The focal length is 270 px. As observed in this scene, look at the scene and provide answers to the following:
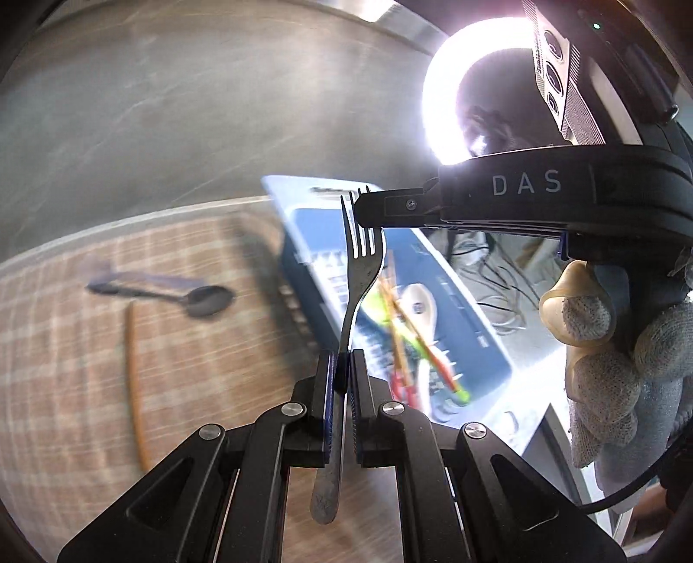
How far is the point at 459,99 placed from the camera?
0.770 feet

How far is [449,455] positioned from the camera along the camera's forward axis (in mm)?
61

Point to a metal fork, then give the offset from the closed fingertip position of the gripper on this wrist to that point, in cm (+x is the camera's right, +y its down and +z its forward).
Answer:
[360, 259], offset (1.1, -4.9, 0.8)

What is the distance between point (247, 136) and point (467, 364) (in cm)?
42.1

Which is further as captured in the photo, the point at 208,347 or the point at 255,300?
the point at 255,300

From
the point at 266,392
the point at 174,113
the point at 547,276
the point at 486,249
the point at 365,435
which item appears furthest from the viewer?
the point at 547,276

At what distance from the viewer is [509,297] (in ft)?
1.816

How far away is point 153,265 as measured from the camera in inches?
9.02

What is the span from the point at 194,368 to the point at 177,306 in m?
0.064

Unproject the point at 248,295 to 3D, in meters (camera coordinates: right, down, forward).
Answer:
(-0.089, 0.007, 0.250)

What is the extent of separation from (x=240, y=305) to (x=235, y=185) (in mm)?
231

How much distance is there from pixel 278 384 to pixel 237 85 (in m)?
0.344

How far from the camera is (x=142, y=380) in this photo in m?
0.164

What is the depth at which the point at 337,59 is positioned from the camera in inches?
10.63

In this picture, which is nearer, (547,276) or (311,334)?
(311,334)

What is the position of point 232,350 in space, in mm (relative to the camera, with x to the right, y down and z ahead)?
(-93, 54, 212)

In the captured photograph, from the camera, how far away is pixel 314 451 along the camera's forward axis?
6.4 centimetres

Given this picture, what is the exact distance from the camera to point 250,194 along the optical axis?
1.319 feet
